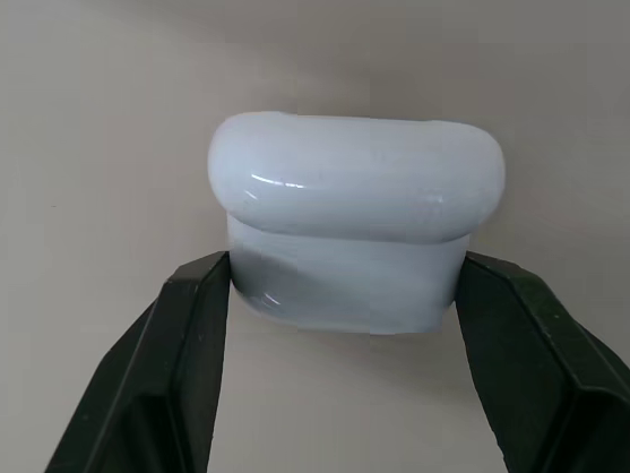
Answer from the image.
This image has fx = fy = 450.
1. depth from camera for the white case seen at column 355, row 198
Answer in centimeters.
7.6 cm
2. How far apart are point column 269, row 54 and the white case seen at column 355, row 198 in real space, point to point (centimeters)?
4.2 cm
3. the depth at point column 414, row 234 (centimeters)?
8.0 cm
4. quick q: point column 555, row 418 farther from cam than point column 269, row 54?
Nope
